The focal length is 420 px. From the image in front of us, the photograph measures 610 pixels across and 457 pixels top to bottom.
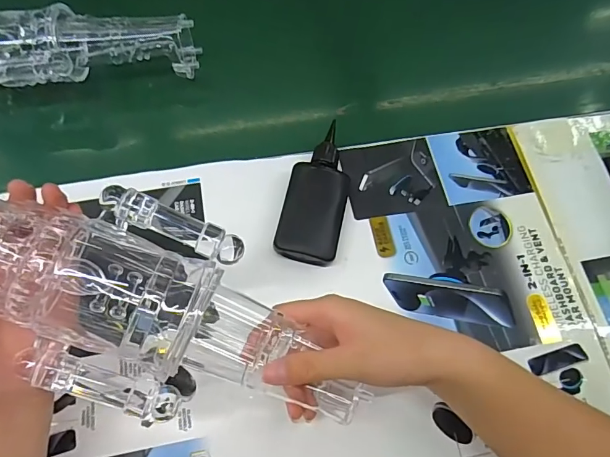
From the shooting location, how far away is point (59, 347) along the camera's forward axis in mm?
251

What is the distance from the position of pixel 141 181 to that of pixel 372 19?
2.743 ft

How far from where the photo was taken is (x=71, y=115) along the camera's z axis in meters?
0.435

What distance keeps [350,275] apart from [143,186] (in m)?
0.211

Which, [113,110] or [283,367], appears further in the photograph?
[113,110]

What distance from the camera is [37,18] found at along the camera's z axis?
0.401 m

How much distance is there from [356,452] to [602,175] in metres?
0.359

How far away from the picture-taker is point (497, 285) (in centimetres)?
38.5

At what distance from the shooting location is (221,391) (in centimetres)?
33.4

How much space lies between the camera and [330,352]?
26.1 cm

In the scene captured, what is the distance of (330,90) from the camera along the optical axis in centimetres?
106.8

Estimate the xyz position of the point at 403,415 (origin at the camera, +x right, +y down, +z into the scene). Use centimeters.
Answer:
(7.7, 14.8, 33.4)

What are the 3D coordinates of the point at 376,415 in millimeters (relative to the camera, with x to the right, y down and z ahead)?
(56, 146, 329)

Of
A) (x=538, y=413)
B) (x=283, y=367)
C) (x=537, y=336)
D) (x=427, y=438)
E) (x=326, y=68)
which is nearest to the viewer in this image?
(x=283, y=367)

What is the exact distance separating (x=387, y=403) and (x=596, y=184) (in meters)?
0.303

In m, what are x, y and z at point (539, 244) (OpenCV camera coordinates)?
(0.222, 0.015, 0.403)

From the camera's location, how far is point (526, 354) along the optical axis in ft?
1.186

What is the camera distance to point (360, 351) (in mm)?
262

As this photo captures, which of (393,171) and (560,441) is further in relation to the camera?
(393,171)

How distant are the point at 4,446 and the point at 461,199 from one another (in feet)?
1.310

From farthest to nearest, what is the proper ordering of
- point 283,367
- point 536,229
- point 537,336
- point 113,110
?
point 113,110
point 536,229
point 537,336
point 283,367

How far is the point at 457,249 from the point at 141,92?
0.371m

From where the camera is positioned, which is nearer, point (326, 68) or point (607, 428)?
point (607, 428)
